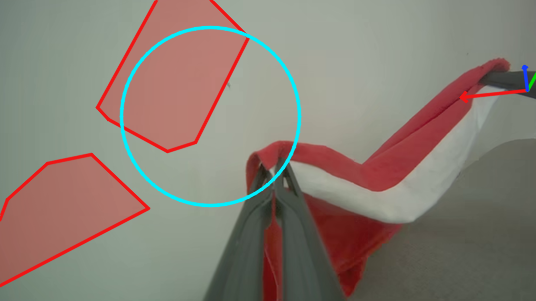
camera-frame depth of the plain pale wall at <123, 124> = 23.2 cm
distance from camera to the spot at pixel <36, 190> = 21.1 cm
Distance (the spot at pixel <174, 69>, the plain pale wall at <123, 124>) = 8.3 cm
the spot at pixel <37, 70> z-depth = 19.1 cm
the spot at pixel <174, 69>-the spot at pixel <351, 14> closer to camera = the spot at pixel <174, 69>
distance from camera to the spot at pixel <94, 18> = 20.0 cm
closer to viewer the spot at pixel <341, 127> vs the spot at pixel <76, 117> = the spot at pixel <76, 117>
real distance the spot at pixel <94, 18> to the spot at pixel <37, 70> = 7.4 cm
